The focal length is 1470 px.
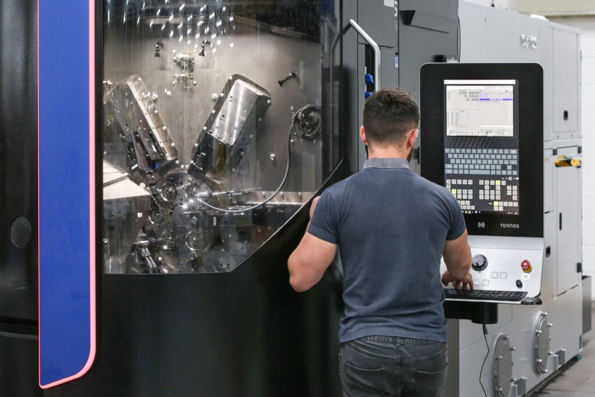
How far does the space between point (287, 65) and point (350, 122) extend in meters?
0.30

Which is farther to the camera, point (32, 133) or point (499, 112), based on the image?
point (499, 112)

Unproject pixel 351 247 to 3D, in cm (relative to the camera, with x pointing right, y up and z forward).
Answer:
(14, -13, 387)

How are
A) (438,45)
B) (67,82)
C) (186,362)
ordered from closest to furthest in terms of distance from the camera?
(67,82), (186,362), (438,45)

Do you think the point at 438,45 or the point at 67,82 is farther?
the point at 438,45

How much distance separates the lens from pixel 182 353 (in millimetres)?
4424

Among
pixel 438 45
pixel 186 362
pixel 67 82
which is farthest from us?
pixel 438 45

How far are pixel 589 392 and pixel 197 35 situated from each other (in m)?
4.45

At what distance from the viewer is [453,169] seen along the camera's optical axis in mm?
5127

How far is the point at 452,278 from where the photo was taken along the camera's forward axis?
15.4ft

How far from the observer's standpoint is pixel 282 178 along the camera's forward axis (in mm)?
4811

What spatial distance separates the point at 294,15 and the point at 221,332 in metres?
1.05

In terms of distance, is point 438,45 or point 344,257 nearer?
point 344,257

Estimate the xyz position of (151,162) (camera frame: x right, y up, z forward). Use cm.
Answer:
(-45, 11, 453)

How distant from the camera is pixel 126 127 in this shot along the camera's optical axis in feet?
14.8

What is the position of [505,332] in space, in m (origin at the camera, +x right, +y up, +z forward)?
(1.00, -0.64, 7.06)

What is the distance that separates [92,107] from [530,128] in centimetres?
204

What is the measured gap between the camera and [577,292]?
345 inches

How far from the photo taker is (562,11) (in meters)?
12.0

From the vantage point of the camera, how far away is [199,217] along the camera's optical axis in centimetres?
458

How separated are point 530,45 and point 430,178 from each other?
8.32ft

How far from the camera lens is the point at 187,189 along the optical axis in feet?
15.0

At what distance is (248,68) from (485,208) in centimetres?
104
